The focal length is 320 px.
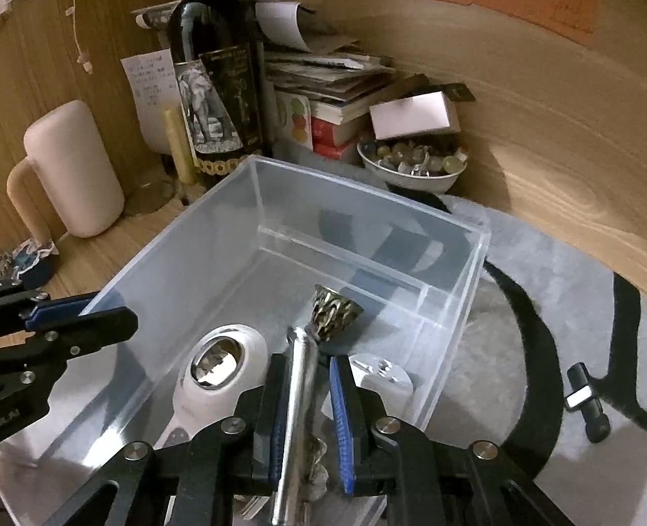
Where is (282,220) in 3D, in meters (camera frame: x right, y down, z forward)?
(-0.030, -0.032, 0.235)

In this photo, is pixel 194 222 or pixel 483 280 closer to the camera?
pixel 194 222

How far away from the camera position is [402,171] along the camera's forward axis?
26.5 cm

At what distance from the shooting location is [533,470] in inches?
5.10

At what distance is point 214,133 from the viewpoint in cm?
23.8

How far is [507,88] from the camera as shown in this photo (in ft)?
0.782

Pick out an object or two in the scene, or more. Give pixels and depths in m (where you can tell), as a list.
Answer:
- shiny oval inset (217, 364): 0.147 m
- metal rod (297, 410)

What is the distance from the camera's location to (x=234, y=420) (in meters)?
0.076

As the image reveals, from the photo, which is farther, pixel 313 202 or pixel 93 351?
pixel 313 202

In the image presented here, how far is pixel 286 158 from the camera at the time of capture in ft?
0.980

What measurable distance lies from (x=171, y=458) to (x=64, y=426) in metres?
0.170

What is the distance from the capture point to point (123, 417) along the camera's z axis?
15.6 cm

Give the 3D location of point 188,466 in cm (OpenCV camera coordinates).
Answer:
(-3.1, 4.6, 5.7)

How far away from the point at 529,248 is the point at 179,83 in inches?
13.15

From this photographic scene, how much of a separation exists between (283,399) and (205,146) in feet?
0.763

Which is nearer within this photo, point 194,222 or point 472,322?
point 194,222

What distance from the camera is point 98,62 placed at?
246 mm

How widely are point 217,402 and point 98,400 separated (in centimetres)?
10.8
